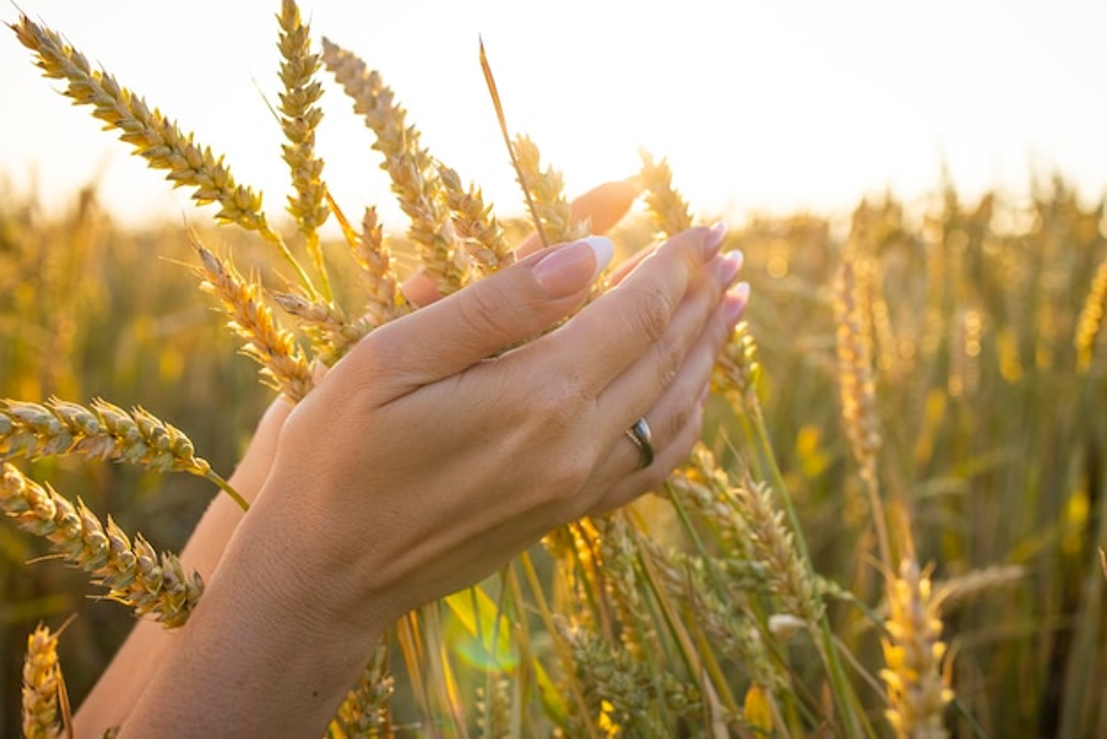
Q: Tell me the distance between the golden wheat ear at pixel (152, 137) and pixel (336, 502).
1: 8 cm 2: 15 cm 3: 5 cm 4: 11 cm
A: 4
Q: Depth estimate for the golden wheat ear at pixel (152, 137), please.
1: 17 cm 2: 11 cm 3: 26 cm 4: 39 cm
A: 4
Q: what is distance of pixel (336, 502) to the camera
1: 41 cm 2: 74 cm
A: 1
Q: Distance from pixel (358, 534) to pixel (580, 453)?
1: 21 cm 2: 7 cm 3: 12 cm 4: 37 cm
A: 2
